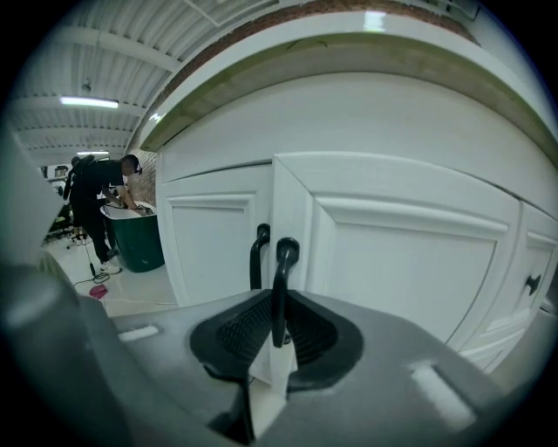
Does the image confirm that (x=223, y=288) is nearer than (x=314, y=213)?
No

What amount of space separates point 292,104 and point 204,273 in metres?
0.274

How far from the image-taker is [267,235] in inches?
5.03

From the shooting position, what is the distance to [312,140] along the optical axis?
0.348ft

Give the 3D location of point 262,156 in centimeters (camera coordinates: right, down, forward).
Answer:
(-1.7, -6.7, 12.8)

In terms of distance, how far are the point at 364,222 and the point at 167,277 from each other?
1379mm

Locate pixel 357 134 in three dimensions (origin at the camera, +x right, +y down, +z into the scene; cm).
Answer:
(6.7, -7.4, 8.9)

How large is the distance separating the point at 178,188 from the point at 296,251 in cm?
23.5

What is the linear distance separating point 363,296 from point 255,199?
15.2 centimetres

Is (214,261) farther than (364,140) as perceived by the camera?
Yes

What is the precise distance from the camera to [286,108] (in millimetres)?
109

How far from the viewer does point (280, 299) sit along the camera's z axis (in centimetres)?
9.8

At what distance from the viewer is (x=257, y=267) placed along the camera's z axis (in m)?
0.127

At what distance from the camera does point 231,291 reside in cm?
18.0

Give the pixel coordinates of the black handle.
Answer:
(281, 279)

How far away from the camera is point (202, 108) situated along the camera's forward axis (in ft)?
0.450

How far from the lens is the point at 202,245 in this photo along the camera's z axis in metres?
0.192

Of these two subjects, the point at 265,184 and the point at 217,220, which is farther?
the point at 217,220
